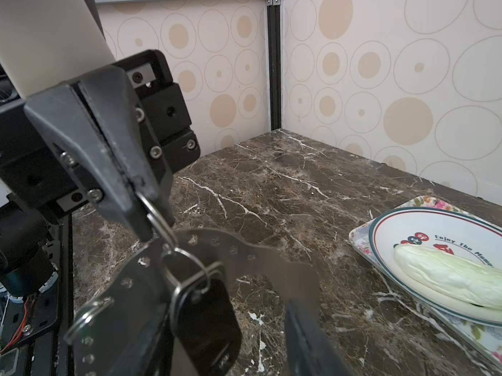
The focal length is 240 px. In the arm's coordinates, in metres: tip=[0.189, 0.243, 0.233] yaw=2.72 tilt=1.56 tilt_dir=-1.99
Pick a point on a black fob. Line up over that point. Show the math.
Black fob: pixel (206, 326)
Going straight down, the gripper lands at: (229, 315)
Offset right in the picture ~ -0.006 m
Offset up in the picture ~ -0.013 m
Picture right, in the arm's axes = (cos(yaw), sin(yaw)) = (cos(2.72), sin(2.72)) = (-0.912, 0.409)
Picture up, in the arm's axes = (-sin(yaw), cos(yaw)) = (-0.409, -0.912)
Move = offset right * picture right + offset up * picture up = -0.006 * (-0.912, 0.409) + (-0.013) * (-0.409, -0.912) = (0.011, 0.009) m
Goal = tip + move = (0.189, 0.243) + (0.011, 0.009) = (0.200, 0.252) m
Length of the move = sqrt(0.011**2 + 0.009**2) = 0.014 m
Lined up before the move (within 0.02 m)? 0.014 < 0.02, so yes
